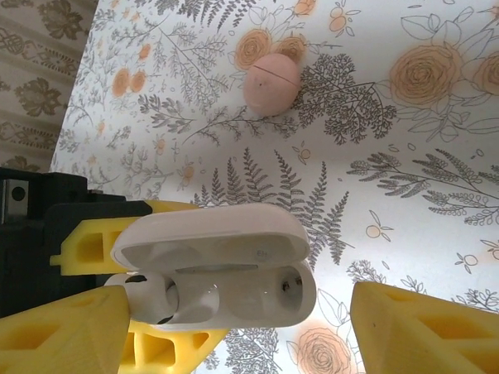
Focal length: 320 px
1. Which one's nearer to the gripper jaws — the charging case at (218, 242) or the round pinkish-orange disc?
the charging case
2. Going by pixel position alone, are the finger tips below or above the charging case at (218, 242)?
below
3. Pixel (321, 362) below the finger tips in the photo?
yes
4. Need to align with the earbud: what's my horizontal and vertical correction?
left: 1.0 in, down: 0.2 in
